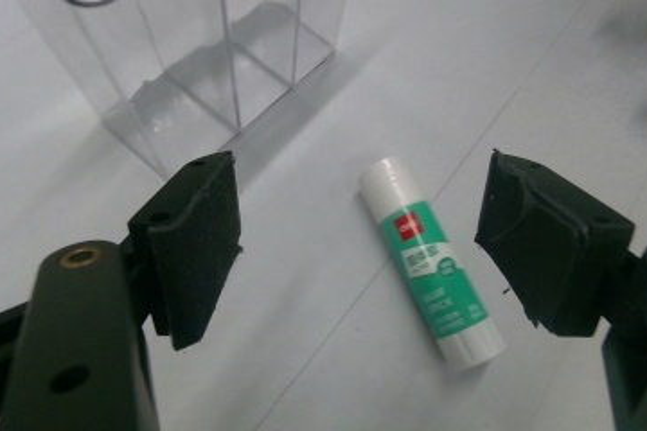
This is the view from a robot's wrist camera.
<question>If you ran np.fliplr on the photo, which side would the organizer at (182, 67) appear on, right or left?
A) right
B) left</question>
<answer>A) right</answer>
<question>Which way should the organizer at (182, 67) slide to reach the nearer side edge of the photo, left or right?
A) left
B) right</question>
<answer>A) left</answer>
